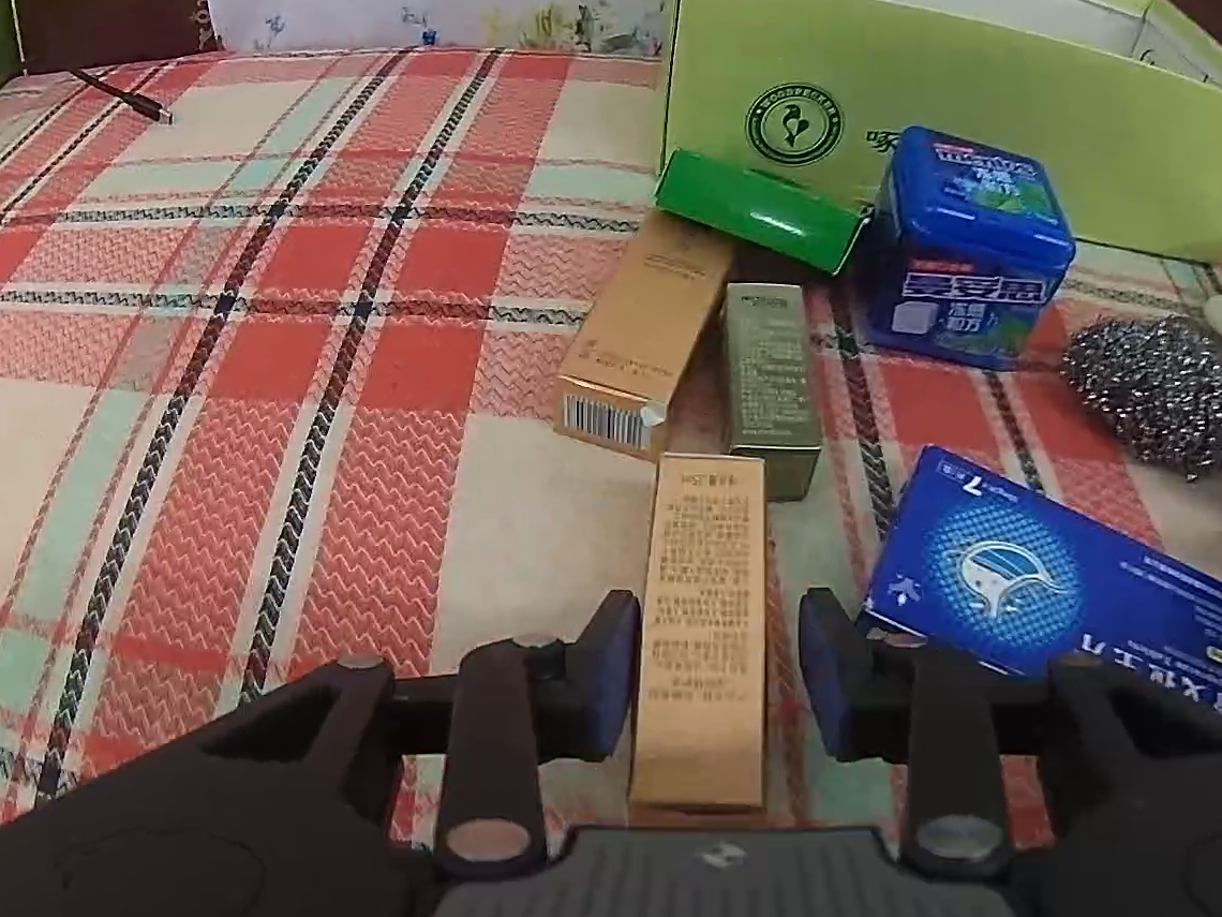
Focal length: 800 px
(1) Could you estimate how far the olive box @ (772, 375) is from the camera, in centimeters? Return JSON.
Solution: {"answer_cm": 20.6}
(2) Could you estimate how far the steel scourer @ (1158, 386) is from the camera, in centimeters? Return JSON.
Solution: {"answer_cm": 22.3}
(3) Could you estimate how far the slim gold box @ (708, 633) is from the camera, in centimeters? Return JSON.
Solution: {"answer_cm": 13.7}
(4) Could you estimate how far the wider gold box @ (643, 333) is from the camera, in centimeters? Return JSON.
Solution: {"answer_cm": 21.0}
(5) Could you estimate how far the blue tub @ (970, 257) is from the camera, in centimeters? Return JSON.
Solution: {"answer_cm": 22.3}
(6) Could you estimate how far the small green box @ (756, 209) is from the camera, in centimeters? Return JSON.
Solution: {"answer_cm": 23.1}
